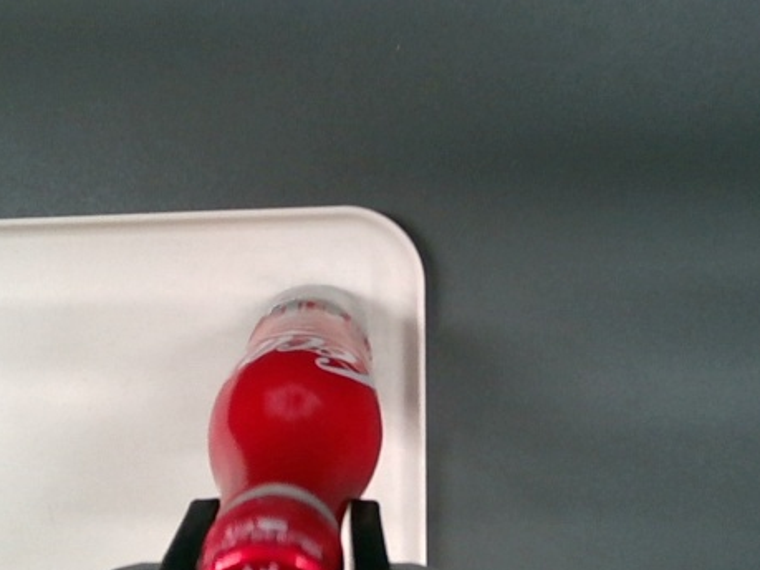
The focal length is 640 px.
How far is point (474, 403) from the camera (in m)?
0.296
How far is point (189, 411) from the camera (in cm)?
31.0
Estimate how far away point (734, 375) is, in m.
0.281
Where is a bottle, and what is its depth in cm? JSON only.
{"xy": [295, 425], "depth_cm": 16.4}
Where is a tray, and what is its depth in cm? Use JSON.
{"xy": [0, 383], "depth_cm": 31.8}
